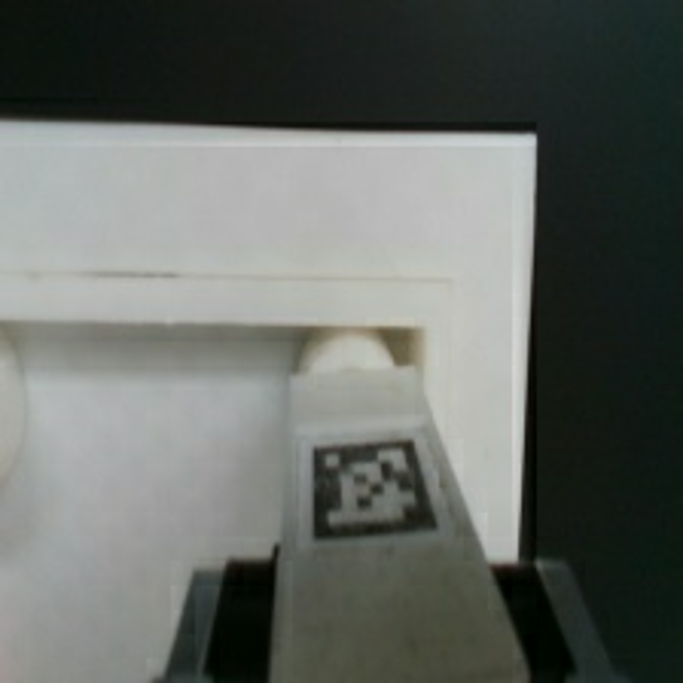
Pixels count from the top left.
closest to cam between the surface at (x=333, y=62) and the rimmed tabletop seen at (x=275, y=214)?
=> the rimmed tabletop seen at (x=275, y=214)
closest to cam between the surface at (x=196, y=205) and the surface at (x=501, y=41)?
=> the surface at (x=196, y=205)
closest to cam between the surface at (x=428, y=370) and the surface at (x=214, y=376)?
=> the surface at (x=428, y=370)
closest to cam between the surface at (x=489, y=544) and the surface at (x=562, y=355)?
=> the surface at (x=489, y=544)
